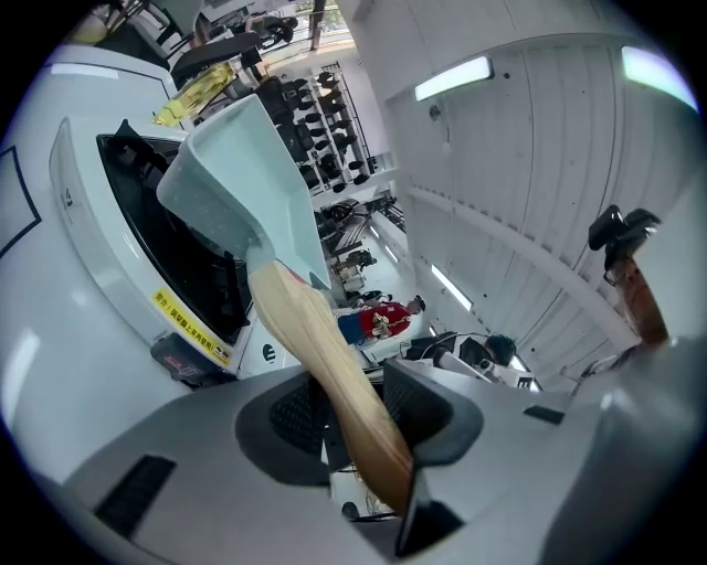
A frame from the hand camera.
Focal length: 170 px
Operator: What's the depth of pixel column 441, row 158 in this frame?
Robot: Approximately 212.3cm.
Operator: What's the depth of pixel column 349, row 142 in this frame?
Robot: Approximately 231.2cm.
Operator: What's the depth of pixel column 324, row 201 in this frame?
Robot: Approximately 297.9cm.
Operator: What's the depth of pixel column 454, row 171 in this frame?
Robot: Approximately 202.3cm.
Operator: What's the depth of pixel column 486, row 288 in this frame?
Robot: Approximately 239.1cm.
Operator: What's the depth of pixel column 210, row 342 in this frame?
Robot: Approximately 10.8cm.
